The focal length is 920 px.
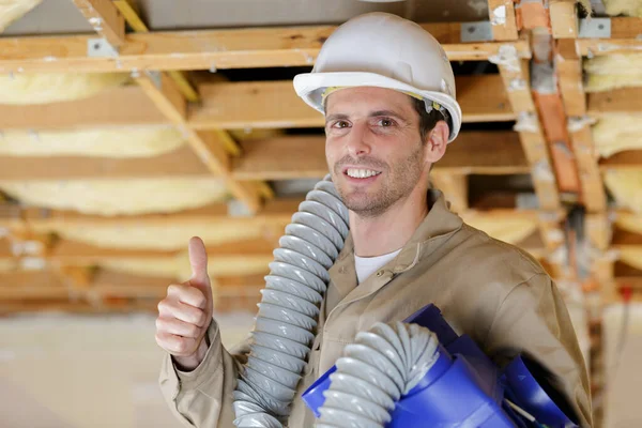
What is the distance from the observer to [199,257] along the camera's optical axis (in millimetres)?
2020

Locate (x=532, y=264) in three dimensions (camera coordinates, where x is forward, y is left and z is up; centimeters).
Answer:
(191, -44, -11)

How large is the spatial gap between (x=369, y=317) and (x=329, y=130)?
0.45 metres

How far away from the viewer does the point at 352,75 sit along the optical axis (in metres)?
2.00

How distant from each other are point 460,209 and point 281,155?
0.89m

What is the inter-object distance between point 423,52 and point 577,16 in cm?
60

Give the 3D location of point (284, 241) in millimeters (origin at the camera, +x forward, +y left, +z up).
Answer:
(2205, 88, -65)

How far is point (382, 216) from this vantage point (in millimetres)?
2068

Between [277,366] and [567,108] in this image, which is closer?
[277,366]

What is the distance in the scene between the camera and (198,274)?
6.54ft

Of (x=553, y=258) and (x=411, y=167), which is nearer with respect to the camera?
(x=411, y=167)

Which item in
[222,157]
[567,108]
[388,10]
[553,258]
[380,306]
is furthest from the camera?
[553,258]

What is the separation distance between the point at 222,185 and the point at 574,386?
2.56 meters

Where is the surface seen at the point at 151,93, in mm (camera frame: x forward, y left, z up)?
(2990, 550, 390)

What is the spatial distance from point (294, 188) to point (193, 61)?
5.61ft

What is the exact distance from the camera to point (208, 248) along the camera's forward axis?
16.6 ft

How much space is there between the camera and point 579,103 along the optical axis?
9.71ft

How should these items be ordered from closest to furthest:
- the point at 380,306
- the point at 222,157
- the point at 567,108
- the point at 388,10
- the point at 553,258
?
1. the point at 380,306
2. the point at 388,10
3. the point at 567,108
4. the point at 222,157
5. the point at 553,258

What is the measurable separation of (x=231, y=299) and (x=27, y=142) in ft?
9.19

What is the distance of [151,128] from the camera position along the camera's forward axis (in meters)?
3.44

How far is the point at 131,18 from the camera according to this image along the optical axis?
8.66 ft

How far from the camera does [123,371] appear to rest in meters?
6.66

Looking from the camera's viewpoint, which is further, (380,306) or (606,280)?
(606,280)
